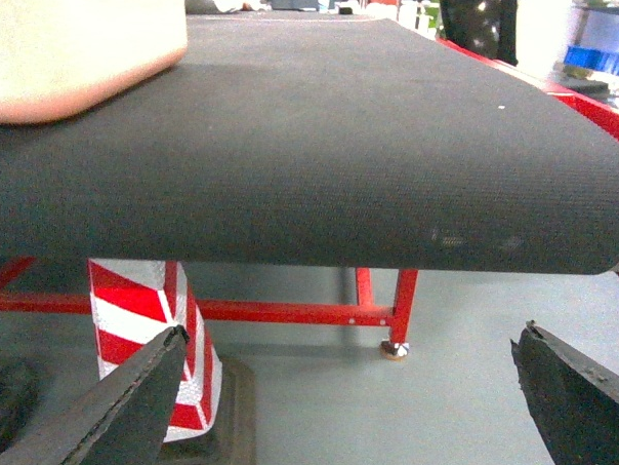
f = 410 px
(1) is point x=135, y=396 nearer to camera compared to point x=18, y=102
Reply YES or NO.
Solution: YES.
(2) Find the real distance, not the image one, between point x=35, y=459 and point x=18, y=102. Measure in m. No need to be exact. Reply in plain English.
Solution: Point x=35, y=459 and point x=18, y=102 sit about 0.26 meters from each other.
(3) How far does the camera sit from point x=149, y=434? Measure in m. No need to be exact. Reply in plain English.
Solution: Point x=149, y=434 sits 0.08 meters from the camera.
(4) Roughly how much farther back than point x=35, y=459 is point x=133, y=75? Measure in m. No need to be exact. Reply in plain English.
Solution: Behind point x=35, y=459, at a greater camera distance, sits point x=133, y=75, by 0.30 meters.
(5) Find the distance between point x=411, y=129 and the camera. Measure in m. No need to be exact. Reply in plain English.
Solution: The camera's distance to point x=411, y=129 comes out to 0.28 meters.
